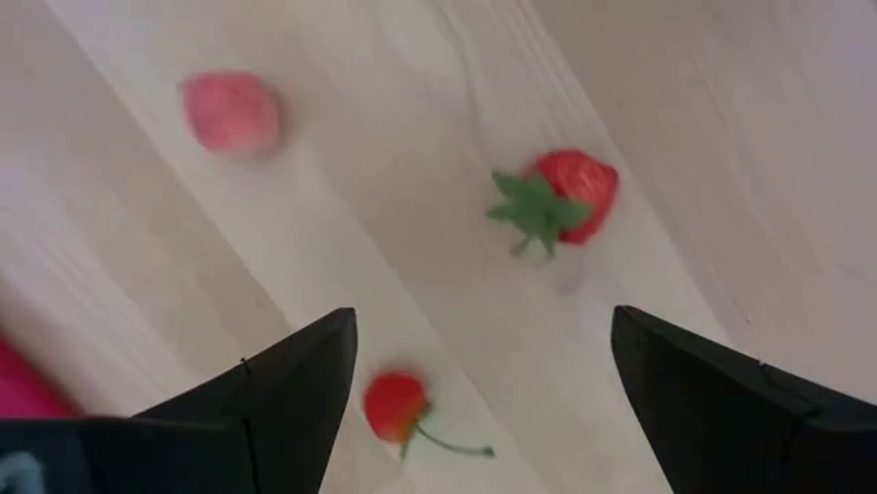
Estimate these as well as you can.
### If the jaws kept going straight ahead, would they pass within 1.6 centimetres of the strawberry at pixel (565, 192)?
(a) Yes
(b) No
(b)

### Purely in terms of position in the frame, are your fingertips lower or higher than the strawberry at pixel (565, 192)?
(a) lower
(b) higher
(a)

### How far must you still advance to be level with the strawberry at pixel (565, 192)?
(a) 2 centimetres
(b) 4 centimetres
(b)

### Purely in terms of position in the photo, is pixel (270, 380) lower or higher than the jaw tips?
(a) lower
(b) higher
(a)

